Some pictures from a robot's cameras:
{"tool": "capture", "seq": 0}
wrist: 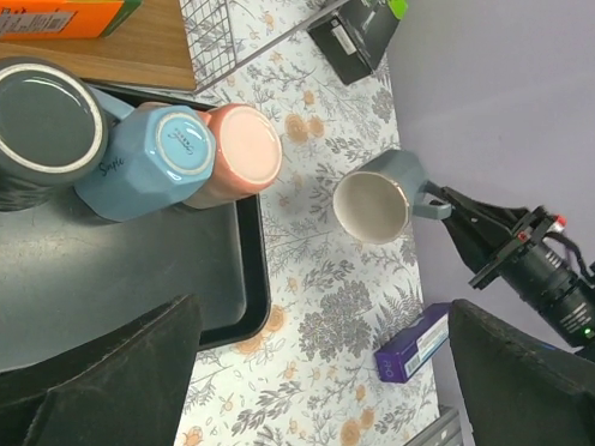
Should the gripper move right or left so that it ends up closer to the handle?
left

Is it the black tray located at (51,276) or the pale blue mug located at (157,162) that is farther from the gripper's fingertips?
black tray

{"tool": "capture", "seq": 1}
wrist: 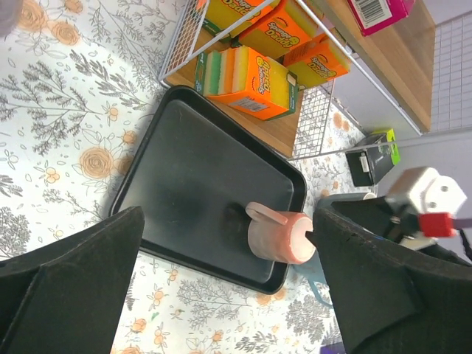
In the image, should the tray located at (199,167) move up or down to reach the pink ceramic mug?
down

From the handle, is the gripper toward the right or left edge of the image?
left

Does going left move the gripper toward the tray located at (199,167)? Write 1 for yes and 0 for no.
1

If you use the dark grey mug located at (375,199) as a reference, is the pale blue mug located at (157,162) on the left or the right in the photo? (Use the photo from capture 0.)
left

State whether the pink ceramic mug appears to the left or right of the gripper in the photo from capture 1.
right

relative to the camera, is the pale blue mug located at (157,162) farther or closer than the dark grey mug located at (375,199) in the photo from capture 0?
closer

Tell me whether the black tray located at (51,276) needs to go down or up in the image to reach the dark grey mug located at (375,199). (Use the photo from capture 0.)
up

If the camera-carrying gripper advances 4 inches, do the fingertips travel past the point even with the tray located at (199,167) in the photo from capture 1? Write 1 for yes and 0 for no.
0

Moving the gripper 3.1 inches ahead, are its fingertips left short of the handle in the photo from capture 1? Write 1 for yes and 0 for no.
1

